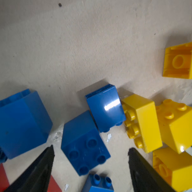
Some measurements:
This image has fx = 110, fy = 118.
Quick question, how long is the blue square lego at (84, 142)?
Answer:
About 4.7 cm
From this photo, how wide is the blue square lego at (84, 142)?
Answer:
About 3.1 cm
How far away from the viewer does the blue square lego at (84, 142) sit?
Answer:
About 8.6 cm
